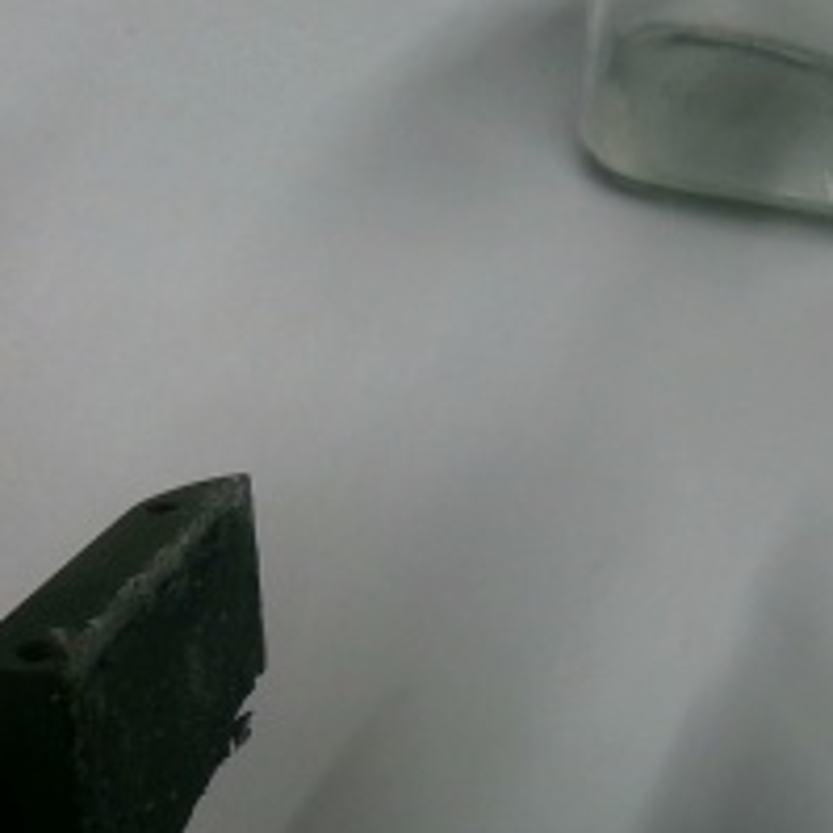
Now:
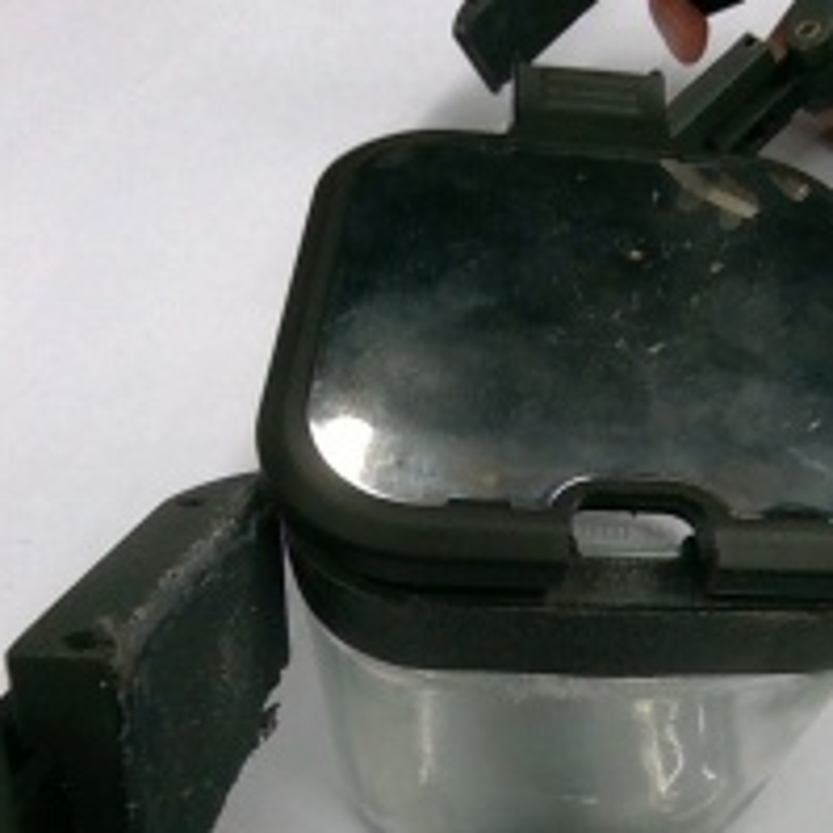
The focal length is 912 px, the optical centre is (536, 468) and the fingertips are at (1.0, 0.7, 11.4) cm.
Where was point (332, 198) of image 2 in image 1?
out of view
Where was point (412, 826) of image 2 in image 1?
[624, 160]
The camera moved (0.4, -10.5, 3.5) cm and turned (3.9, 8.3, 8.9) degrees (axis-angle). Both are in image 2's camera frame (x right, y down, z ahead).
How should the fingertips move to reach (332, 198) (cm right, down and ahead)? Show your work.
In image 1: out of view, so can't triangulate
Estimated depth: about 9.8 cm
Right of the camera = (x - centre x) * depth / focal length = (332 - 536) * 9.8 / 912 = -2.2 cm
Down from the camera = (y - centre y) * depth / focal length = (198 - 468) * 9.8 / 912 = -2.9 cm
Offset = (right, down, depth) - fingertips = (-2.2, -2.9, 9.8) - (1.0, 0.7, 11.4) = (-3.2, -3.6, -1.6) cm
Between the fingers? no
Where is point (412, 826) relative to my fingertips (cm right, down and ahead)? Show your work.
In image 1: (624, 160)
Lens distortion: small
Corrected for the turn = (624, 160) rotated by (-3.9, -8.3, -8.9) degrees = (449, 228)
Shift in y = 228 - 826 = -598 px
Pixels from centre = 228 - 468 = -240 px
Depth = (focal length * move down - pixels from centre * move ahead) / shift = (912 * (-10.5) - (-240) * 3.5) / (-598) = (-9576 - (-840)) / (-598) = -8736 / (-598) = 14.6 cm
Right of the camera = (x - centre x) * depth / focal length = (412 - 536) * 14.6 / 912 = -2.0 cm
Down from the camera = (y - centre y) * depth / focal length = (826 - 468) * 14.6 / 912 = 5.7 cm
Offset = (right, down, depth) - fingertips = (-2.0, 5.7, 14.6) - (1.0, 0.7, 11.4) = (-3.0, 5.0, 3.2) cm
Between the fingers? no
